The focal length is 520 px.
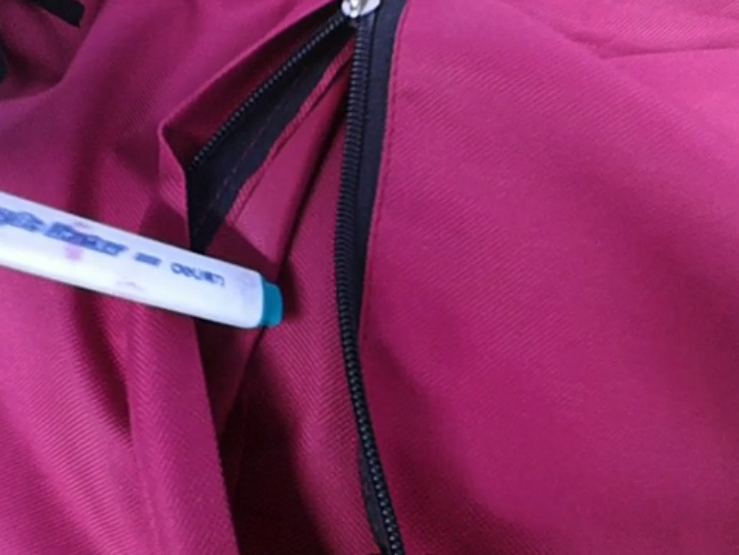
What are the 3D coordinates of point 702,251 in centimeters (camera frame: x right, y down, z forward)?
(7.4, -0.6, 10.0)

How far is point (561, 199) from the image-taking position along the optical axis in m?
0.106

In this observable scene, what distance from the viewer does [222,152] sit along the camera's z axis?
122mm

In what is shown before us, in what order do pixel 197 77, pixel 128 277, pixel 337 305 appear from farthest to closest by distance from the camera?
pixel 197 77 → pixel 337 305 → pixel 128 277

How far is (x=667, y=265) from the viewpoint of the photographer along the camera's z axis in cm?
10.2

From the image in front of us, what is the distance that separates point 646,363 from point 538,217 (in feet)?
0.129

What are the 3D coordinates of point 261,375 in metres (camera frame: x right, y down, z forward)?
(-0.024, 0.022, 0.113)

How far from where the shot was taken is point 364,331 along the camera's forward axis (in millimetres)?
106

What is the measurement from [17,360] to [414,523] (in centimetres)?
10.5

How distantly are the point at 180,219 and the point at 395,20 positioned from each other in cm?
6.8

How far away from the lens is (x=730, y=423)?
0.095 metres

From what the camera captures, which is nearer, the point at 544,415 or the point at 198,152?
the point at 544,415

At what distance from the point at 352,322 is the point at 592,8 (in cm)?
14.1

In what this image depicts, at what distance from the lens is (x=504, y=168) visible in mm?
107

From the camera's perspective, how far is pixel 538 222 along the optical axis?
0.346ft

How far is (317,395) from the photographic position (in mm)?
109

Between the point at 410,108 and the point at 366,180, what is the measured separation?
1.9 cm

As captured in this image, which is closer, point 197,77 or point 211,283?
point 211,283

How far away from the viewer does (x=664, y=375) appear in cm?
9.9

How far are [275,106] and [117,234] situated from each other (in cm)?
5.1

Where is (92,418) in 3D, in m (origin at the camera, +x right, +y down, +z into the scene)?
(-0.067, 0.033, 0.110)

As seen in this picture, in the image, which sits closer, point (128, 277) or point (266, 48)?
point (128, 277)

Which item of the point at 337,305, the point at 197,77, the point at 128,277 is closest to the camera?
the point at 128,277
